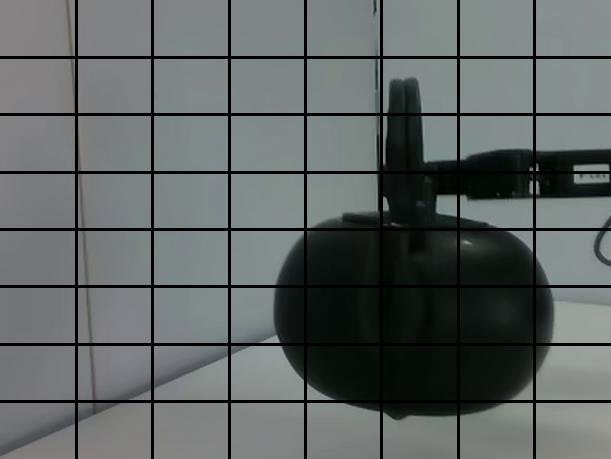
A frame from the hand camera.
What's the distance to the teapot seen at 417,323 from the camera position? The camera is 14.9in from the teapot seen at 417,323.
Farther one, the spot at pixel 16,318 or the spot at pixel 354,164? The more distant is the spot at pixel 354,164.
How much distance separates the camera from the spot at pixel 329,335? Roughly 15.6in.
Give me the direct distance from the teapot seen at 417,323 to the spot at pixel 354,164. About 21.7in, straight-line.
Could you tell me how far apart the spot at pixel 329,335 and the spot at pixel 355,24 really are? That's roughly 22.3in.
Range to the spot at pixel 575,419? 23.2in or so.
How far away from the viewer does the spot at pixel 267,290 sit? Around 31.9in.
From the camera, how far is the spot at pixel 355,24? Close to 35.6in.
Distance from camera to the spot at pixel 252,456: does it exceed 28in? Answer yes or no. No.
